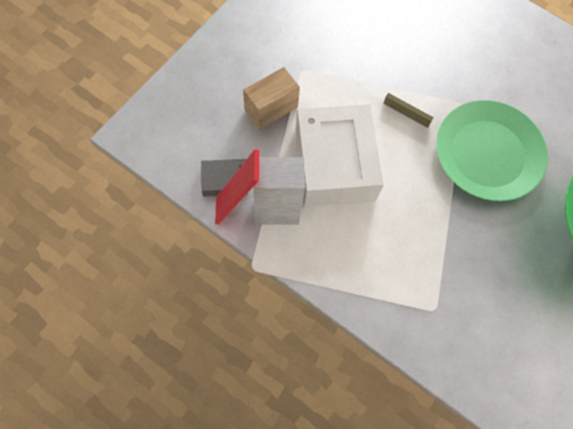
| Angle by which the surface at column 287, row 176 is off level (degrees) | 0 degrees |
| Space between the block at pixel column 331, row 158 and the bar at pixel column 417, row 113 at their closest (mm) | 56 mm |
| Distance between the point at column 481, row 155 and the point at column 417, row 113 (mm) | 127 mm |
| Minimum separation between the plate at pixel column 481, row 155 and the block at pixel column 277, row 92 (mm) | 238 mm |
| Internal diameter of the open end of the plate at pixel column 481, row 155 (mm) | 182 mm |
